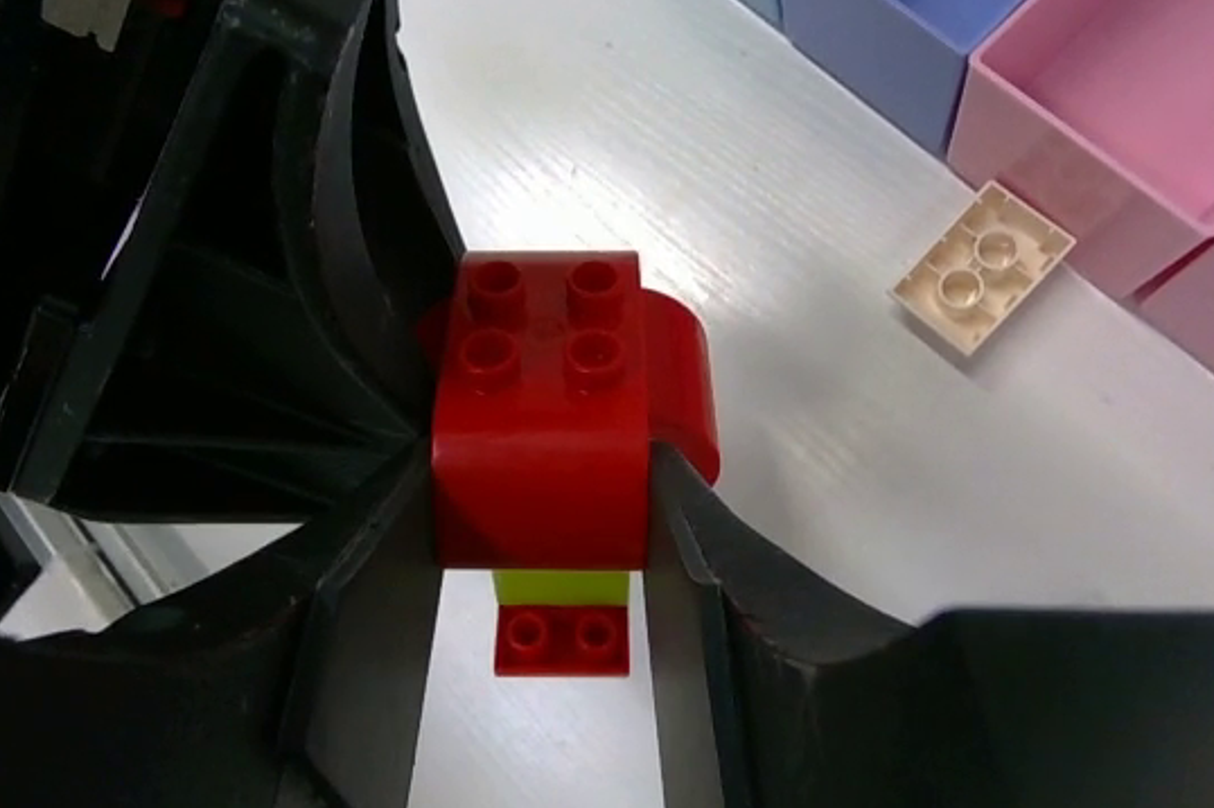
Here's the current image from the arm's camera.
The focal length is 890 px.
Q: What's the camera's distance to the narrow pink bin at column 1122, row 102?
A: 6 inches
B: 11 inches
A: B
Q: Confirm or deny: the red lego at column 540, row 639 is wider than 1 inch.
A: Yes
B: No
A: B
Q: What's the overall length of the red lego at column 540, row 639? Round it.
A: 1 inch.
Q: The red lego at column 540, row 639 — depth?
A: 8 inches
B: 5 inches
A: A
